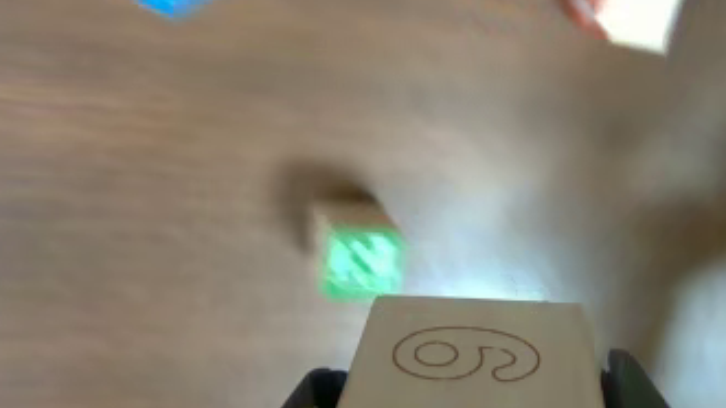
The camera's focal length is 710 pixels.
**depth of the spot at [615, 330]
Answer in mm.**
383 mm

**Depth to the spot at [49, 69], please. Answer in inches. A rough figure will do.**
11 in

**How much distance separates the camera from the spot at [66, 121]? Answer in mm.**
285 mm

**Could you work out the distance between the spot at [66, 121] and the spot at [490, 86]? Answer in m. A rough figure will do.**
0.17 m

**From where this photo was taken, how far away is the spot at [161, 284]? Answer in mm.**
318 mm

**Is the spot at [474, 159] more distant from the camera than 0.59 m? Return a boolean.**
false

